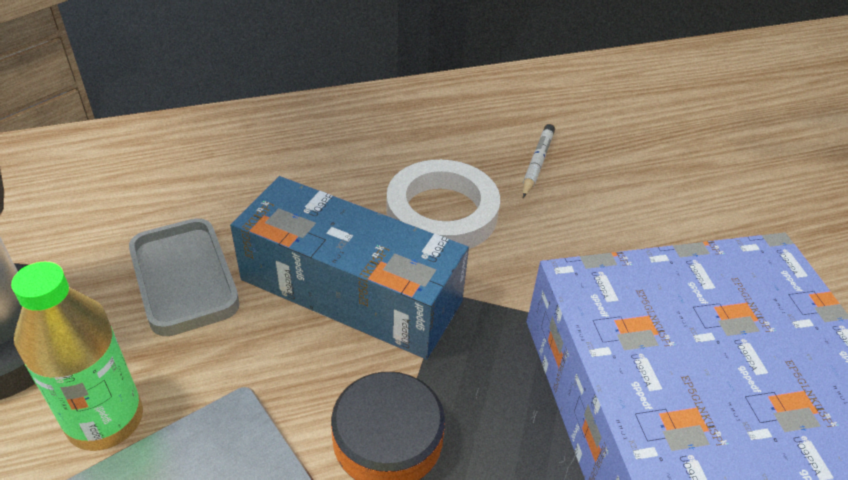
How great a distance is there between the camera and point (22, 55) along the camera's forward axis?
70.18 inches

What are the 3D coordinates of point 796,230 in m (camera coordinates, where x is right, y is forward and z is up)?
(0.385, 0.771, 0.010)

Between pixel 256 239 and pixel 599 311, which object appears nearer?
pixel 599 311

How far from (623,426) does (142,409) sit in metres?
0.366

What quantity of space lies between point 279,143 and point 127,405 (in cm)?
36.9

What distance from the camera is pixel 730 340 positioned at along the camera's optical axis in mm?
560

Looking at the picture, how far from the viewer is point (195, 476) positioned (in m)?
0.538

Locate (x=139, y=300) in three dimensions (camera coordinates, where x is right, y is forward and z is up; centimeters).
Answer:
(-25.5, 66.8, -5.4)

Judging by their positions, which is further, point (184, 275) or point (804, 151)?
point (804, 151)

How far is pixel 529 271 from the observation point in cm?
71.3

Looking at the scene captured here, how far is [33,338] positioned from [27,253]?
0.852 ft

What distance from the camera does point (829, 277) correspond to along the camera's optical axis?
725mm

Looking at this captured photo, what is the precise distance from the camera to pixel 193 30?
2.454m

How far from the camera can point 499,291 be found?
69.4 centimetres

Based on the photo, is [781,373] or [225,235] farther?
[225,235]

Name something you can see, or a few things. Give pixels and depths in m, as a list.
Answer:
- marker [538,158]: 0.816 m

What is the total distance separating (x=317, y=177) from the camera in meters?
0.798

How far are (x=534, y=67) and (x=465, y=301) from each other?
16.44 inches
